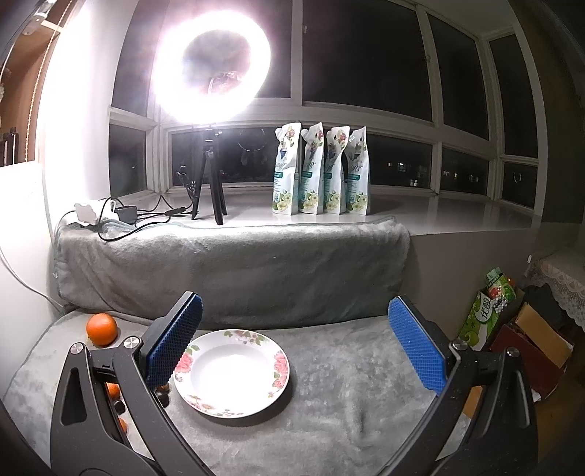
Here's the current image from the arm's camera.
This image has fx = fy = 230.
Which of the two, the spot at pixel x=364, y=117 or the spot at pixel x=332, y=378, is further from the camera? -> The spot at pixel x=364, y=117, by depth.
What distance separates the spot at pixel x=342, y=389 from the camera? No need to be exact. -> It's about 27 cm away.
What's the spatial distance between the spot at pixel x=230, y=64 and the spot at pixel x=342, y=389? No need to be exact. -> Somewhere around 64 cm.
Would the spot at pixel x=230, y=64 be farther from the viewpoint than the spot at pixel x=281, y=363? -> yes
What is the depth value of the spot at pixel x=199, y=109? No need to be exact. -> 40 cm or so.
